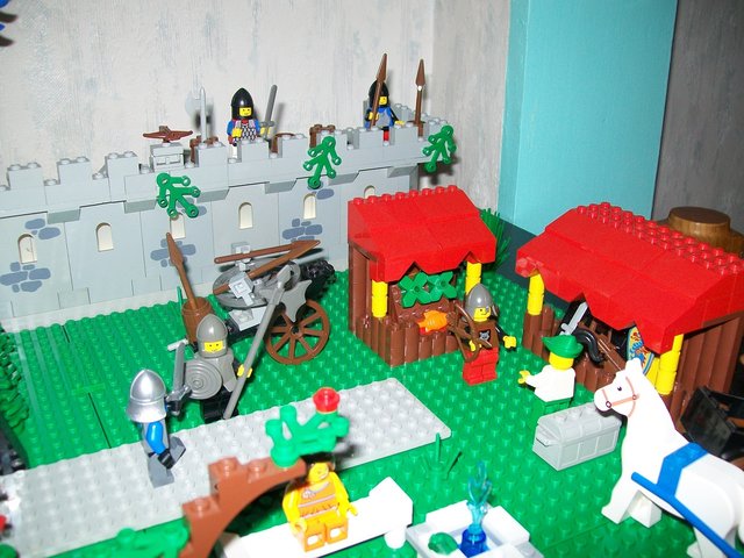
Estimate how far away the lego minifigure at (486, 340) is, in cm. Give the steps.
Endpoints: (479, 283), (492, 380)
True size ≈ 4.5 cm
Apparent size = √((492 - 479)² + (380 - 283)²) = 98 px
Focal length ≈ 770 px
Distance = focal length × true size / apparent size = 770 × 4.5 / 98 = 35.4 cm
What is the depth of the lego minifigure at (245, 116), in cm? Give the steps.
Endpoints: (239, 88), (252, 140)
True size ≈ 2.9 cm
Apparent size = √((252 - 239)² + (140 - 88)²) = 54 px
Distance = focal length × true size / apparent size = 770 × 2.9 / 54 = 41.4 cm
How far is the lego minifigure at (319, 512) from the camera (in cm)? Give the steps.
Endpoints: (310, 465), (347, 537)
True size ≈ 2.7 cm
Apparent size = √((347 - 310)² + (537 - 465)²) = 81 px
Distance = focal length × true size / apparent size = 770 × 2.7 / 81 = 25.7 cm
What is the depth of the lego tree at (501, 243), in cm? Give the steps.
Endpoints: (489, 208), (498, 271)
True size ≈ 3.9 cm
Apparent size = √((498 - 489)² + (271 - 208)²) = 64 px
Distance = focal length × true size / apparent size = 770 × 3.9 / 64 = 46.9 cm
